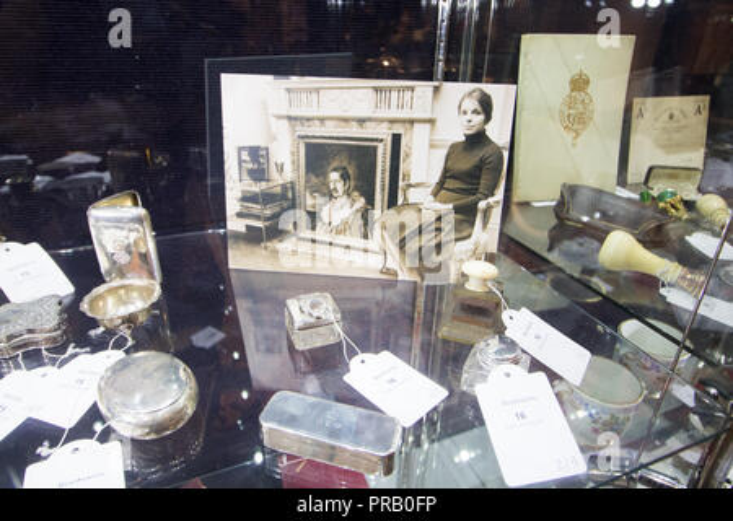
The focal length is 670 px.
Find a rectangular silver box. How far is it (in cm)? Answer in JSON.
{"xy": [331, 432], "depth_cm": 40.2}
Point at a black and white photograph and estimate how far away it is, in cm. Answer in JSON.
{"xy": [362, 175], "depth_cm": 54.8}
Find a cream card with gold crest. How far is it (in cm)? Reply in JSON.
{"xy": [569, 113], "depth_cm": 60.2}
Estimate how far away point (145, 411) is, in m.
0.400
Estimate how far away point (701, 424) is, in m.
0.445
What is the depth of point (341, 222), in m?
0.562
